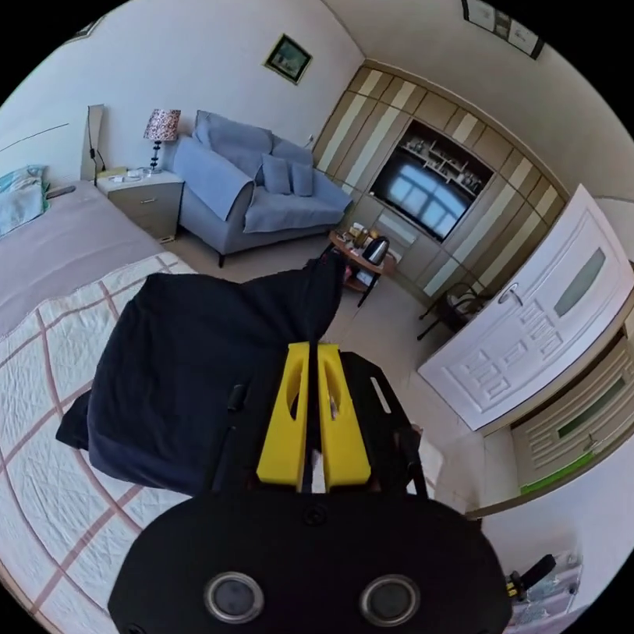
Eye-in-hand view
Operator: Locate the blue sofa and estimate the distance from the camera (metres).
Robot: (239,183), 1.07 m
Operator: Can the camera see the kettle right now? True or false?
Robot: True.
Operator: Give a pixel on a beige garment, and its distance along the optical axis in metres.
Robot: I don't see the beige garment anywhere in the frame.
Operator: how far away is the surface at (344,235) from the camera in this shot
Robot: 1.93 m.
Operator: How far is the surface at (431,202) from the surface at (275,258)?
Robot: 2.23 m.
